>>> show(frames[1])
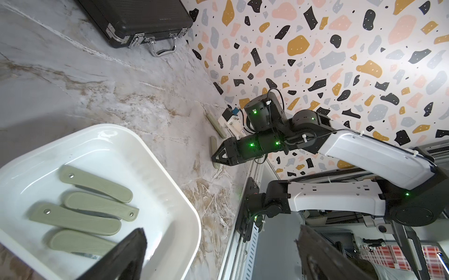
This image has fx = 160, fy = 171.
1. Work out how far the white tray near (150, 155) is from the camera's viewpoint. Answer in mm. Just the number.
259
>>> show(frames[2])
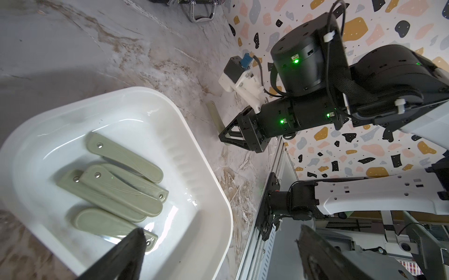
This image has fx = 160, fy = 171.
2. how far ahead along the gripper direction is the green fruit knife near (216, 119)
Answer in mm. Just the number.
294
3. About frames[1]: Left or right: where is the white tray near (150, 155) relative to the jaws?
left
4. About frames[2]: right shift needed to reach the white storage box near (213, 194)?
No.
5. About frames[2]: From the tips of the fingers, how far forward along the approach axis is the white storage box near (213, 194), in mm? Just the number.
130
